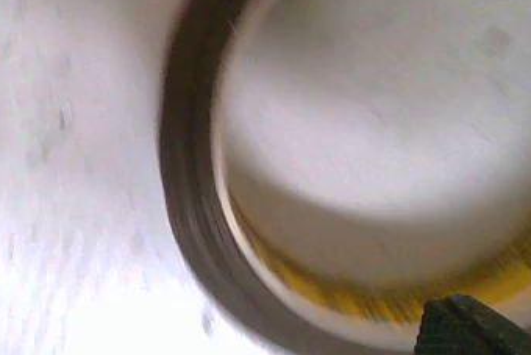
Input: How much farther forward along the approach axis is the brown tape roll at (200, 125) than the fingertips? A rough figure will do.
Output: Estimated 4 centimeters.
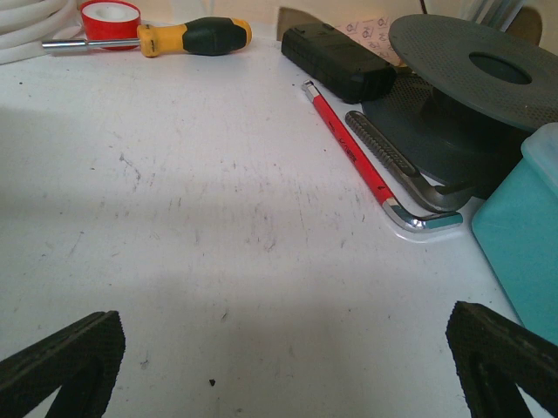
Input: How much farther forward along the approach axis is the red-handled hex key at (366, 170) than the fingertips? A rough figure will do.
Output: Estimated 17 centimeters.
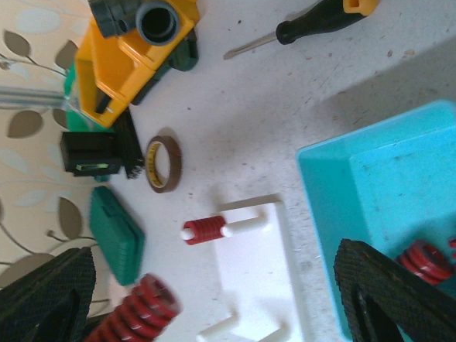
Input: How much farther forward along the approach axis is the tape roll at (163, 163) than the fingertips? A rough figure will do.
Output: Estimated 40 centimeters.
